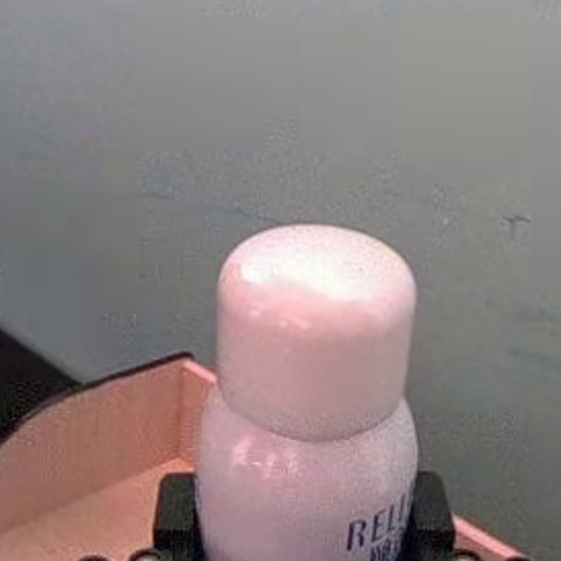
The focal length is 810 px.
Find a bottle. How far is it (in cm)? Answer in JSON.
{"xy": [305, 463], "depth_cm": 13.0}
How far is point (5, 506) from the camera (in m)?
0.339
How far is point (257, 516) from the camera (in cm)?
13.4
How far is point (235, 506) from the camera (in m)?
0.136
